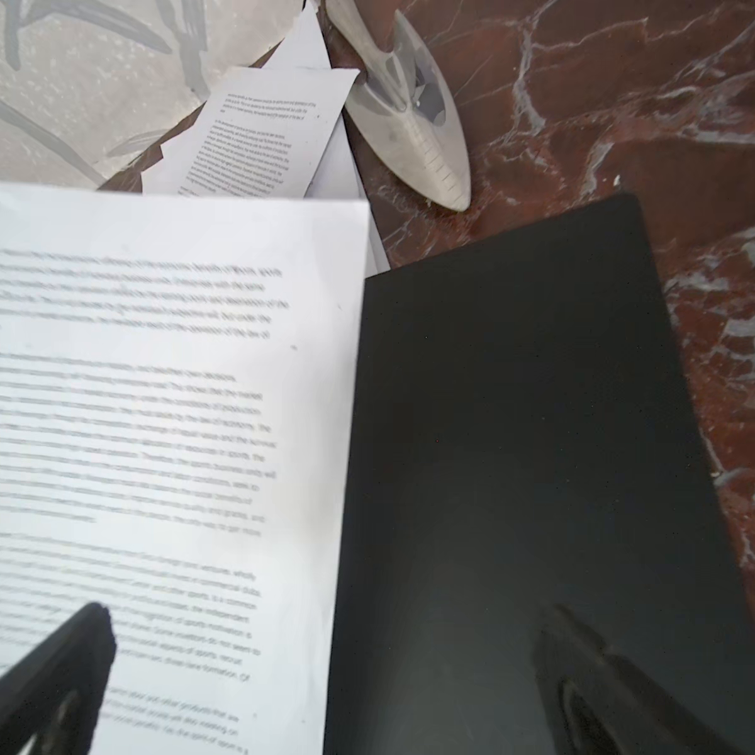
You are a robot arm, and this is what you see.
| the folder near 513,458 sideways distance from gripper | Right: 10.1 centimetres. |
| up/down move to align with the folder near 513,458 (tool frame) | Down: 4.1 centimetres. |
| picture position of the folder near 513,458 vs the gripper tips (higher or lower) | Higher. |
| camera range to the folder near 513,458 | 21.4 centimetres. |
